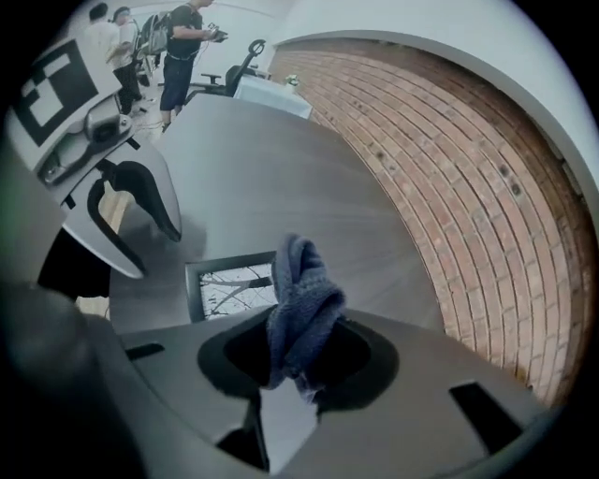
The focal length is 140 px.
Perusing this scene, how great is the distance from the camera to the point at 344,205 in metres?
0.354

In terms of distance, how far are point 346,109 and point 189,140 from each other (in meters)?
0.922

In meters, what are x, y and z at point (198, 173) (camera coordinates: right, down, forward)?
(-0.178, -0.114, 0.210)

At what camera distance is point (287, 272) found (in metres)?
0.097

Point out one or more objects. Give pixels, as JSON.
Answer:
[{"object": "bunched dark blue cloth", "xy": [301, 313]}]

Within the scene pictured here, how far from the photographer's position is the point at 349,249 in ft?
0.931

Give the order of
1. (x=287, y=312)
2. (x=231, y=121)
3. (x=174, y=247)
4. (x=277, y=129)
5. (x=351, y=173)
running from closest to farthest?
(x=287, y=312)
(x=174, y=247)
(x=231, y=121)
(x=277, y=129)
(x=351, y=173)

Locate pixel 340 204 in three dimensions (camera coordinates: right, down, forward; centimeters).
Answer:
(10.7, -8.4, 34.6)

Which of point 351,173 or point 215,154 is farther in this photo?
point 351,173

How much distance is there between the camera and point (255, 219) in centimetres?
21.9

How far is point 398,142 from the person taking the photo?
48.5 cm

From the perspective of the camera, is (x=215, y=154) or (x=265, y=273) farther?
(x=215, y=154)

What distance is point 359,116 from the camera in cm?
62.1

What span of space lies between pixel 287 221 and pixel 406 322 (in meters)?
0.368

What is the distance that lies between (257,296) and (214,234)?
103 mm

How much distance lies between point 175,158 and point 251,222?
20.8 centimetres

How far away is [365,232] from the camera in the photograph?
34.0 centimetres

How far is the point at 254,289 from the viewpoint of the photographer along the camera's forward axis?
16.3cm
